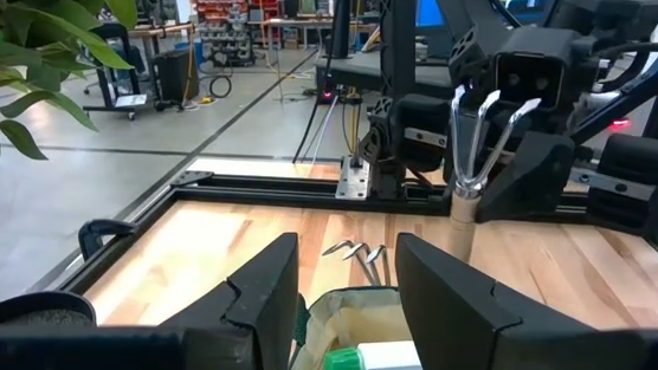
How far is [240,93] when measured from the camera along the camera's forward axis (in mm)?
4885

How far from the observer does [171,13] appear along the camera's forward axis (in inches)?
196.43

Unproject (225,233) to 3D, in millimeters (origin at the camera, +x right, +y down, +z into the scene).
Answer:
(-156, 73, 572)

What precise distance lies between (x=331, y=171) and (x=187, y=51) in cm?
457.4

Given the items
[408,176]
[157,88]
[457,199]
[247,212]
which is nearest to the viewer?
[457,199]

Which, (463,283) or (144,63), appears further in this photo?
(144,63)

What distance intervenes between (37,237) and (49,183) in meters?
0.764

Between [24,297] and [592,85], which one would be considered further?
[24,297]

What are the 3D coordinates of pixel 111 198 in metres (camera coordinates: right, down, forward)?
(-1.454, 0.086, 2.494)

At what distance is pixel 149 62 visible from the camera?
14.163 ft

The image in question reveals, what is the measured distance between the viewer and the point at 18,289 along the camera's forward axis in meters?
1.715

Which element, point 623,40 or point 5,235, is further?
point 5,235

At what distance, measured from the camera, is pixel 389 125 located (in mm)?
540

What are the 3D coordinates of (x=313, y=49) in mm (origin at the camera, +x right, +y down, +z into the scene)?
(-260, -2156, 6037)

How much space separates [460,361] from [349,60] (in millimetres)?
1111

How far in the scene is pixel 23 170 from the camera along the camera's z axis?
2882 millimetres

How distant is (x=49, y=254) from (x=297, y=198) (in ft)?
6.440

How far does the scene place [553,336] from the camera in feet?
0.159

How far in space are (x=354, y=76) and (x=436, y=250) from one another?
1.002 meters

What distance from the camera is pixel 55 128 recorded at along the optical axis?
3.782 m

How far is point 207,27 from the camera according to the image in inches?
208.64

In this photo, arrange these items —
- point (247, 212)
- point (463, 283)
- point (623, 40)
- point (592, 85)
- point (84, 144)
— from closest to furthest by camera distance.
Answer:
1. point (463, 283)
2. point (592, 85)
3. point (623, 40)
4. point (247, 212)
5. point (84, 144)

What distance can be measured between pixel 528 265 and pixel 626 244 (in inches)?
6.47
